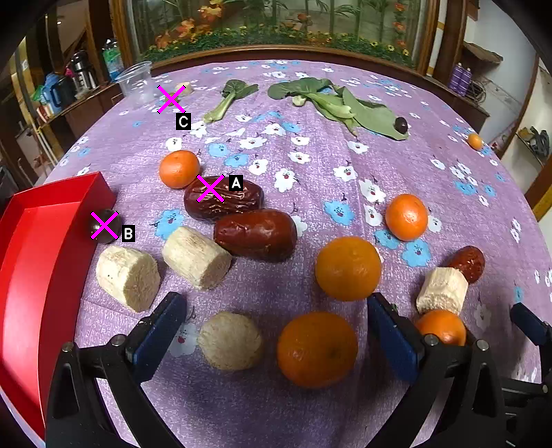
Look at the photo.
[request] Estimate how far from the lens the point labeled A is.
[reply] Its depth is about 121 mm.
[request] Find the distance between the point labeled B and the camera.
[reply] Around 122 mm.
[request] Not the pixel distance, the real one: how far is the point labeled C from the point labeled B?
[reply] Best guess: 254 mm.
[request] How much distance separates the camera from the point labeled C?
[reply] It's 262 mm away.
